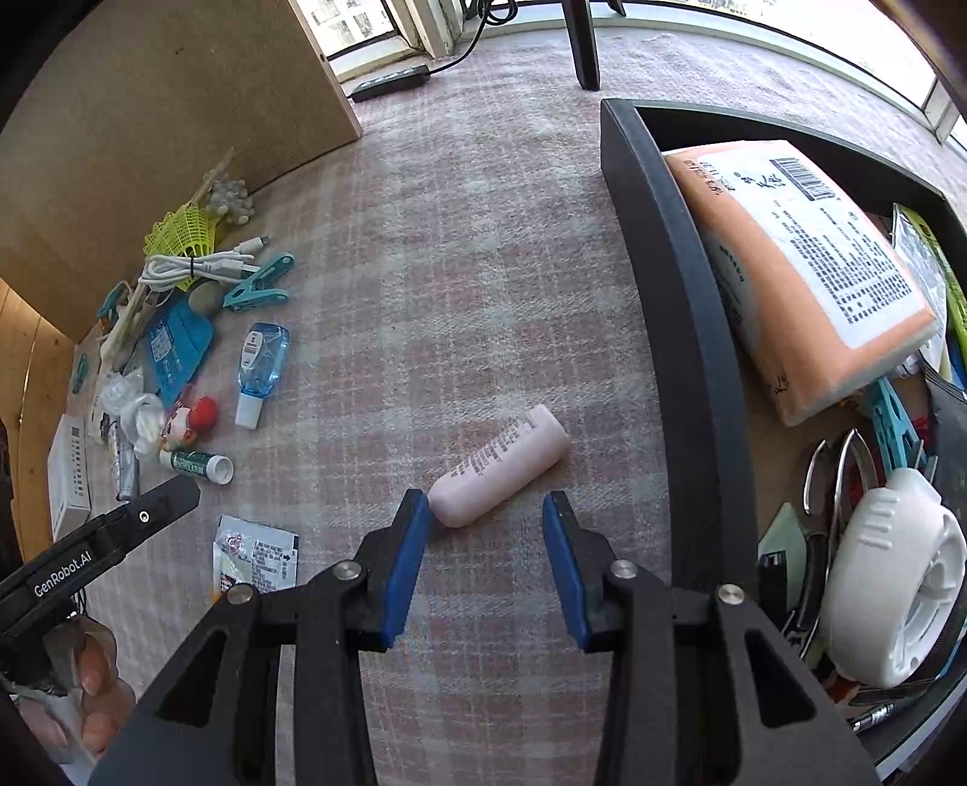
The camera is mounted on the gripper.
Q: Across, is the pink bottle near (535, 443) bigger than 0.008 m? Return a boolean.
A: true
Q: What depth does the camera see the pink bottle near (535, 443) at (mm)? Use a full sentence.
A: The depth of the pink bottle near (535, 443) is 123 mm.
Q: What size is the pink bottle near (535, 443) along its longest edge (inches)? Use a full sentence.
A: End to end, the pink bottle near (535, 443) spans about 2.1 in.
